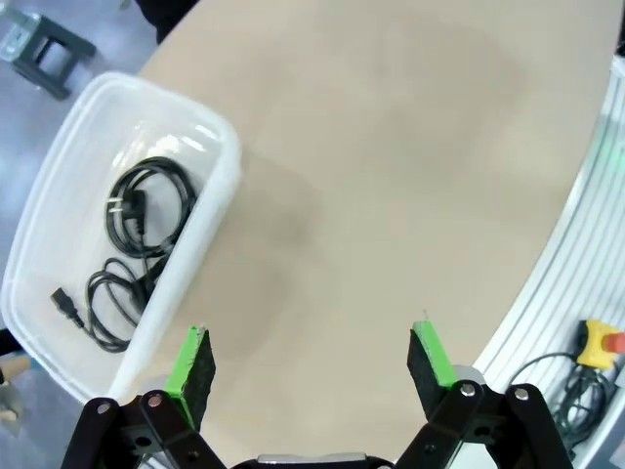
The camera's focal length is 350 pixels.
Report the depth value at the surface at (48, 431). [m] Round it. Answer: 1.31
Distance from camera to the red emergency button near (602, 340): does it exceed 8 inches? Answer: yes
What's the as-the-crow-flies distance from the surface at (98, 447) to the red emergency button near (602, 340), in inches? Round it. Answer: 27
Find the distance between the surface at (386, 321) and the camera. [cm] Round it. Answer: 40
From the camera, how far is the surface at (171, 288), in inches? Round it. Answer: 13
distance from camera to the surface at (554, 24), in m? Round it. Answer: 0.40
